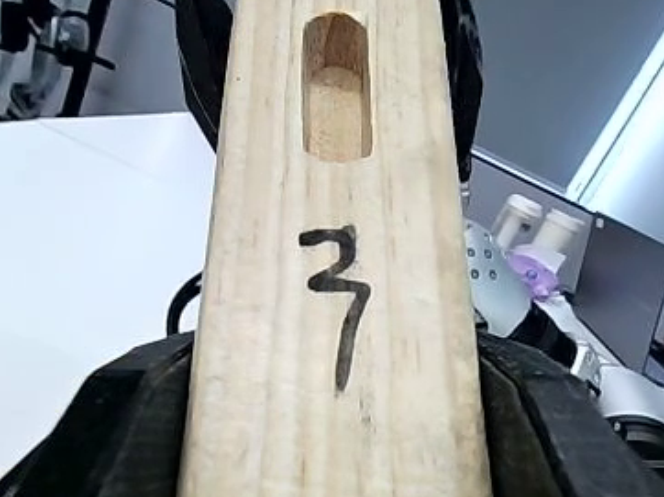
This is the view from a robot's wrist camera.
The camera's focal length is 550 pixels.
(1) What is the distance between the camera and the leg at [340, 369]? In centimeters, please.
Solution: That's 7.4cm.
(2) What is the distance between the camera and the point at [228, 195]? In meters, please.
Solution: Depth: 0.090m.
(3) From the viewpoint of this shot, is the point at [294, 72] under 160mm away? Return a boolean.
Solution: true
